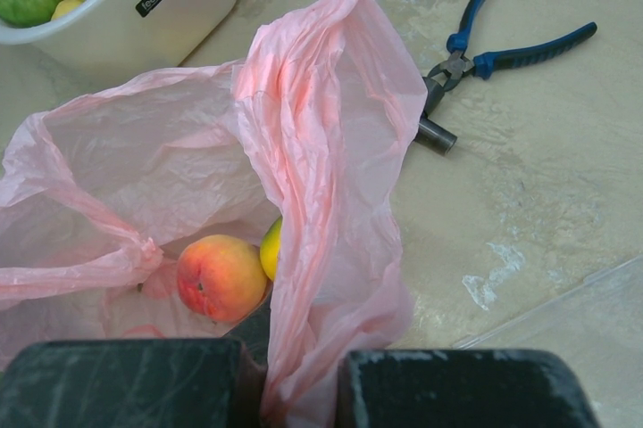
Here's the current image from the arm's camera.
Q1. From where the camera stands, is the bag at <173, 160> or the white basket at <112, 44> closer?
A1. The bag.

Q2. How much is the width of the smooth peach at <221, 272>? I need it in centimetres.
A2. 7.7 centimetres.

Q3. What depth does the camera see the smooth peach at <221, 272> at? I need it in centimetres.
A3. 31.5 centimetres.

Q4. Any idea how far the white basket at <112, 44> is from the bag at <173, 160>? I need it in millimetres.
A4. 182 millimetres.

